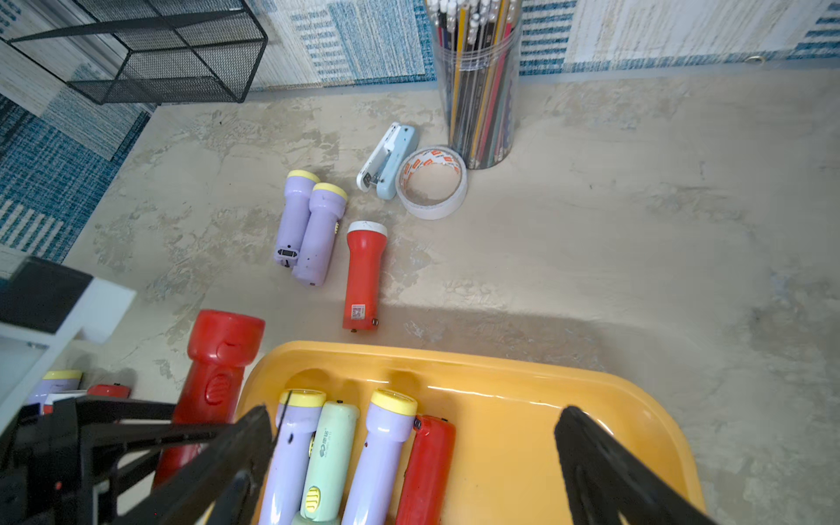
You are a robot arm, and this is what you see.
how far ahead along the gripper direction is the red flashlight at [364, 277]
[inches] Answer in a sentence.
For the fingertips to be even with the red flashlight at [364, 277], the arm must advance 9.1 inches.
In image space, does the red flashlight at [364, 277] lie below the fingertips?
No.
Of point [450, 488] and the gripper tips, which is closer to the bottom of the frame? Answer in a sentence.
Point [450, 488] is closer to the bottom edge than the gripper tips.
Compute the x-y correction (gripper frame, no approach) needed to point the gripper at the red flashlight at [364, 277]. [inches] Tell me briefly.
You'd move 2.4 inches to the left and 3.1 inches down.
